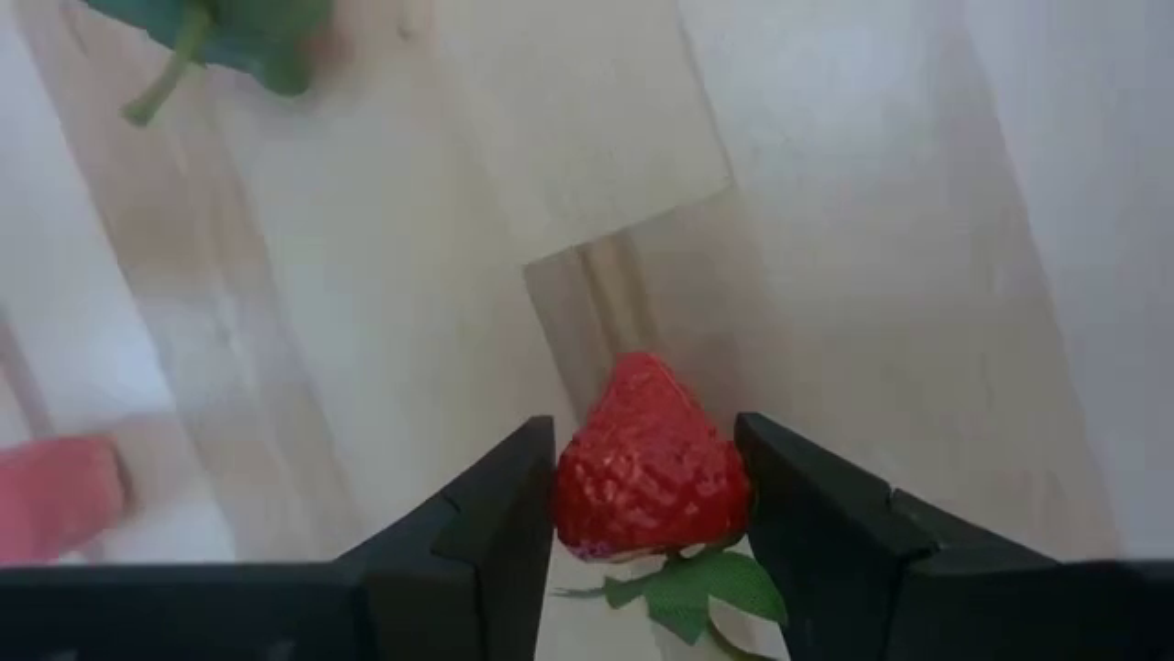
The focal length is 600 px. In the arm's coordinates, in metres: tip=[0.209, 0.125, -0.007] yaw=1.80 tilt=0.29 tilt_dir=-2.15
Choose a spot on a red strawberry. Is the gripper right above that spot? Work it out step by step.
Red strawberry: at (650, 483)
Spot straight below the gripper: (647, 435)
Error right in the picture ≈ 0.002 m
Error up in the picture ≈ -0.003 m
Picture right, in the arm's axes = (cos(yaw), sin(yaw)) = (cos(1.80), sin(1.80)) = (-0.227, 0.974)
Picture up, in the arm's axes = (-sin(yaw), cos(yaw)) = (-0.974, -0.227)
Move = error right × picture right + error up × picture up = 0.002 × (-0.227, 0.974) + (-0.003) × (-0.974, -0.227) = (0.002, 0.003) m
Target = tip + move = (0.209, 0.125) + (0.002, 0.003) = (0.211, 0.128) m
Length of the move = √(0.002² + 0.003²) = 0.004 m
Lined up (within 0.02 m)? 0.004 < 0.02, so yes
